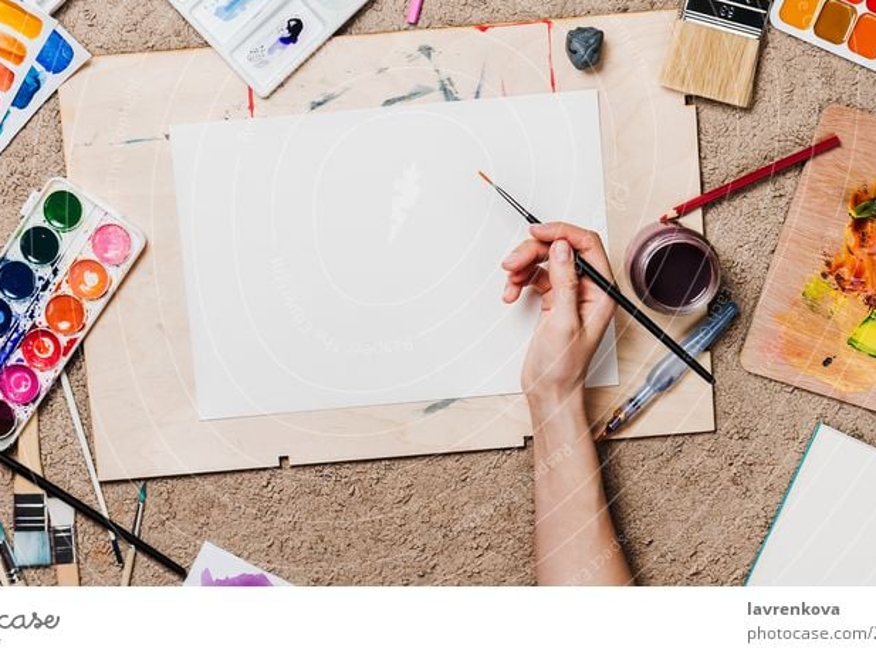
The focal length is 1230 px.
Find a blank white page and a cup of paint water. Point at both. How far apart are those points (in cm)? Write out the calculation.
Blank white page: at (371, 249), depth ≈ 84.5 cm
Cup of paint water: at (672, 269), depth ≈ 81.9 cm
Offset across the image ≈ 20.2 cm
Depth offset = 84.5 − 81.9 = 2.6 cm
Total distance = √(offset across the image² + depth offset²) = √(20.2² + 2.6²) = 20.4 cm
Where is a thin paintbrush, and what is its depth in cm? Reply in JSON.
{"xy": [615, 294], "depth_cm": 81.7}
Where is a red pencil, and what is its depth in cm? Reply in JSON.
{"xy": [753, 178], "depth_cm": 84.0}
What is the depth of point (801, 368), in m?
0.851
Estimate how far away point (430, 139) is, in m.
0.843
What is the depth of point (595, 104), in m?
0.840
